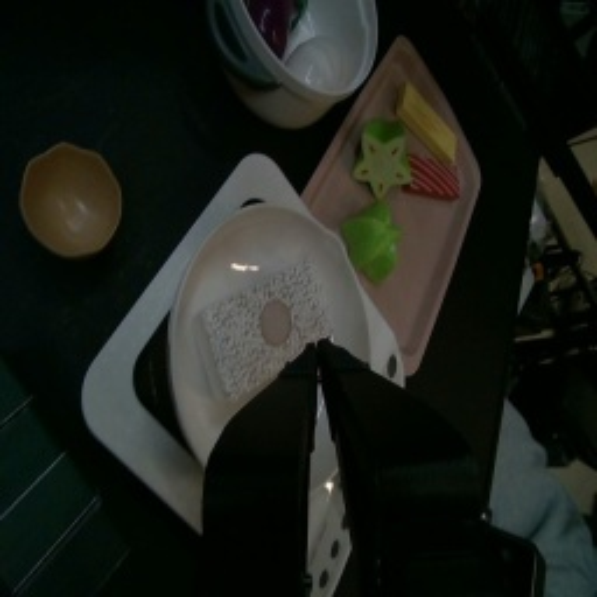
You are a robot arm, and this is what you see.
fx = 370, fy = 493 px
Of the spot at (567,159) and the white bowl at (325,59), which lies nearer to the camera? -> The white bowl at (325,59)
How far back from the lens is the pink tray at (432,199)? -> 37.4 centimetres
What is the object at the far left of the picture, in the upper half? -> It is a small bowl.
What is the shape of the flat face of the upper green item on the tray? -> A five-pointed star.
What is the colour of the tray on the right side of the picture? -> The tray is pink.
